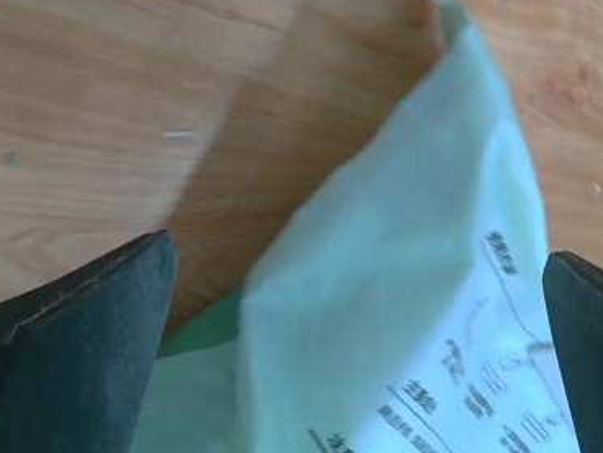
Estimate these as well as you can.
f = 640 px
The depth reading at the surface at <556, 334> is 13.4 cm.
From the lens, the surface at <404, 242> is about 17.0 cm away.
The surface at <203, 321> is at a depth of 21.8 cm.
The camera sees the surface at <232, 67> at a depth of 19.4 cm.
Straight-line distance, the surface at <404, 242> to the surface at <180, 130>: 7.7 cm.
